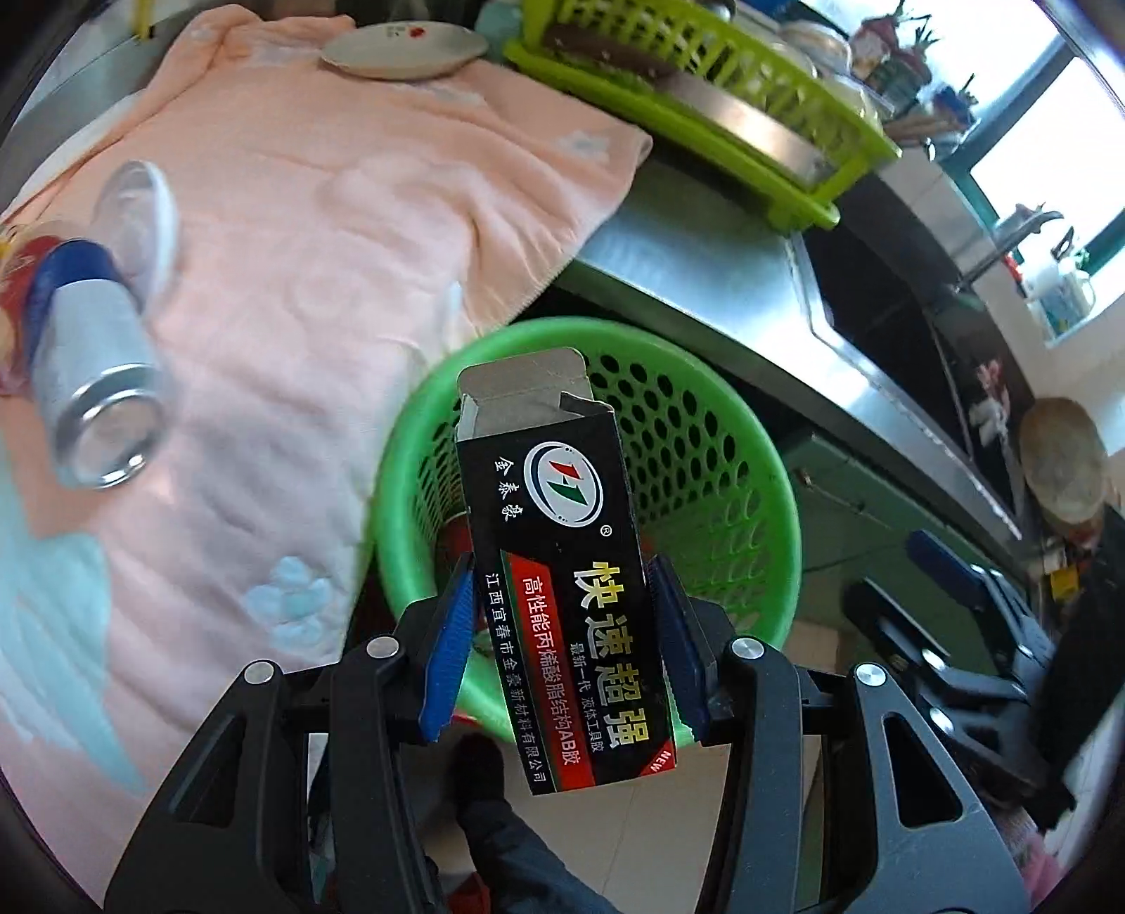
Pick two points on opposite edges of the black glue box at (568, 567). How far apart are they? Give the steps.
Real span ≈ 4.4 cm
Edge pixels: (478, 585), (641, 554)
Span in the image = √((641 - 478)² + (585 - 554)²) = 166 px
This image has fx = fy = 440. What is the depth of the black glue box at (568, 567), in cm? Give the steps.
Depth = focal length · real span / span in the image = 440 · 4.4 / 166 = 11.7 cm
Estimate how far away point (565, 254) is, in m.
0.252
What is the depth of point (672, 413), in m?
0.333
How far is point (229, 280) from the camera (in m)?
0.161
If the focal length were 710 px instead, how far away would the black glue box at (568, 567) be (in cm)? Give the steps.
Depth = focal length · real span / span in the image = 710 · 4.4 / 166 = 18.8 cm
